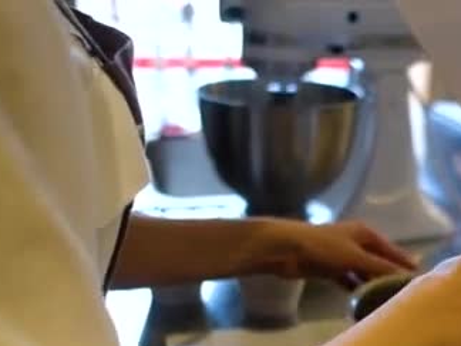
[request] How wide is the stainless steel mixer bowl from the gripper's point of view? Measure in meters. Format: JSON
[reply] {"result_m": 0.19}
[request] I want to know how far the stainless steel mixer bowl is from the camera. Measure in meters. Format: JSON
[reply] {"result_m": 1.75}
